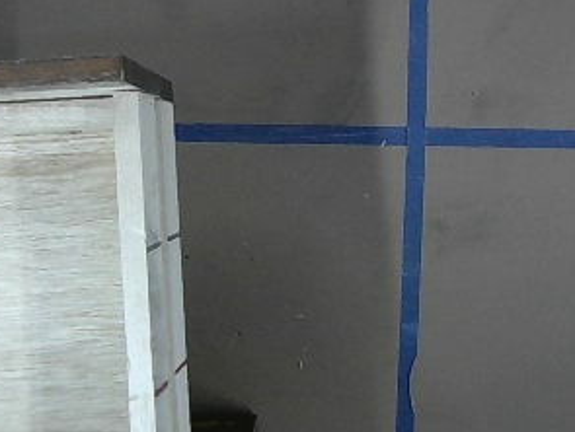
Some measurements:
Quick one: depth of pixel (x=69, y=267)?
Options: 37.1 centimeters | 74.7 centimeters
37.1 centimeters
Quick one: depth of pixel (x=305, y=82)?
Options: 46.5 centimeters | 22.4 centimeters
46.5 centimeters
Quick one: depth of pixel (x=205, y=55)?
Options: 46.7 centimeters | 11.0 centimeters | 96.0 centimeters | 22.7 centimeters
46.7 centimeters
